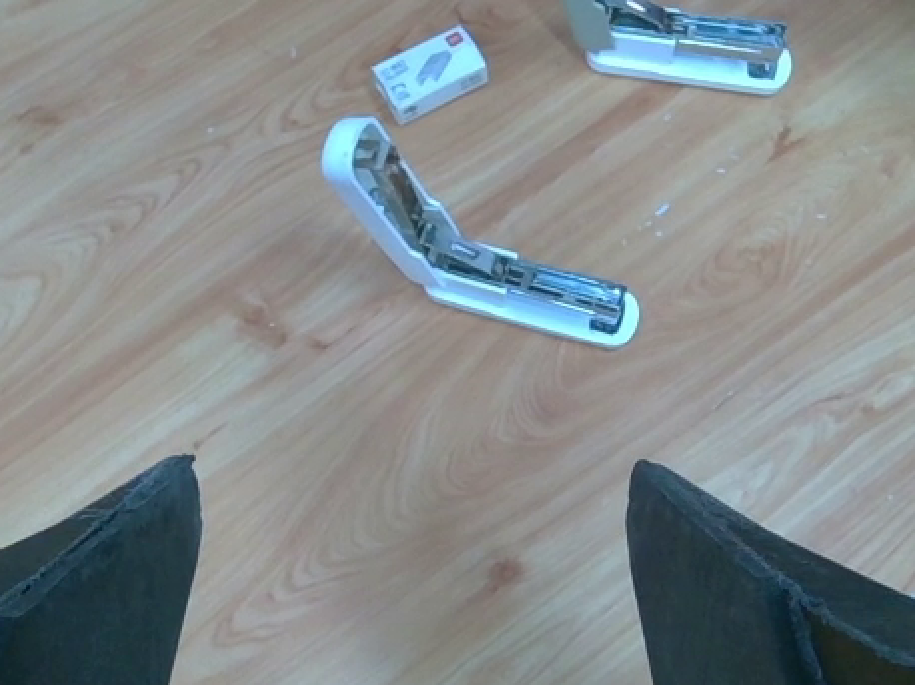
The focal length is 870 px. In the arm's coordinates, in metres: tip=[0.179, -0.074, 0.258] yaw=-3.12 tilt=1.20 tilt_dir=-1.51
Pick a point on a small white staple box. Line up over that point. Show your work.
Small white staple box: pixel (430, 72)
Going straight down, the gripper lands at: (462, 585)
Error right in the image ≈ -0.014 m
Error up in the image ≈ 0.258 m
Image right, in the arm's axes = (cos(yaw), sin(yaw)) = (cos(-3.12), sin(-3.12)) = (-1.000, -0.022)
Image up, in the arm's axes = (-sin(yaw), cos(yaw)) = (0.022, -1.000)
Move = error right × image right + error up × image up = -0.014 × (-1.000, -0.022) + 0.258 × (0.022, -1.000) = (0.020, -0.258) m
New position = tip + move = (0.179, -0.074) + (0.020, -0.258) = (0.199, -0.332) m
Distance to move = √(0.020² + (-0.258)²) = 0.259 m
Already lined up (within 0.02 m)? 0.259 ≥ 0.02, so no
